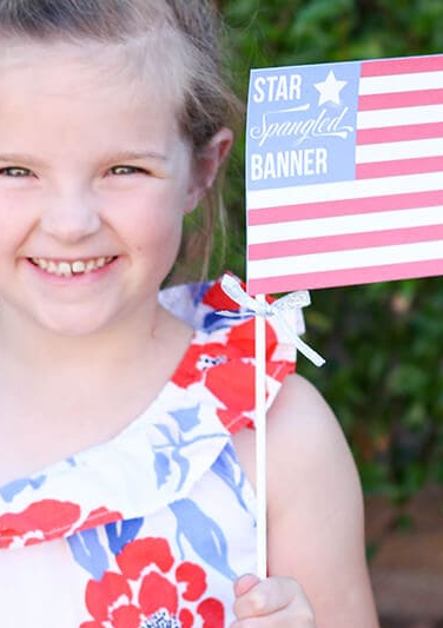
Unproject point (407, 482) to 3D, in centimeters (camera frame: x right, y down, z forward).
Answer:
(33, 30, 273)

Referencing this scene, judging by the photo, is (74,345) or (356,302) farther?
(356,302)

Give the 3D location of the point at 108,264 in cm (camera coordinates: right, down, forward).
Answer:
(-10, -5, 138)

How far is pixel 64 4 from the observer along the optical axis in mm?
1405

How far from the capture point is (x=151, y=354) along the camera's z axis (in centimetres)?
152

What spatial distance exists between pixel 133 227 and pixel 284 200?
157mm

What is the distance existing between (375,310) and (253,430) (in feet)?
4.01

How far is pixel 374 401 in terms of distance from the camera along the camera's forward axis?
8.94 feet

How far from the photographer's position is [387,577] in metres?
3.06

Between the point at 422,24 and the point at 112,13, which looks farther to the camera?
the point at 422,24

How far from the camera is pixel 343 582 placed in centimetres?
145

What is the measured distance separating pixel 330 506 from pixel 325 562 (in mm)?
54

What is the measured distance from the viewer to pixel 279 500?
1.44 m

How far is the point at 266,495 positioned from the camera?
1.45m

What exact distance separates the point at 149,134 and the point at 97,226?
102mm

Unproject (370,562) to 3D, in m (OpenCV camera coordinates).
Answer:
(0.29, 0.49, 2.96)

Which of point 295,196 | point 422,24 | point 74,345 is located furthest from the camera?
point 422,24

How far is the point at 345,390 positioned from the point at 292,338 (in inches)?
48.3

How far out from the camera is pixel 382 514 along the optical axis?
116 inches

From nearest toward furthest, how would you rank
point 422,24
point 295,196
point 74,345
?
point 295,196
point 74,345
point 422,24

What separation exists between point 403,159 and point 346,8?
1.15 meters

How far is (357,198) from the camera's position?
128 cm

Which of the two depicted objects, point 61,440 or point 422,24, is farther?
point 422,24
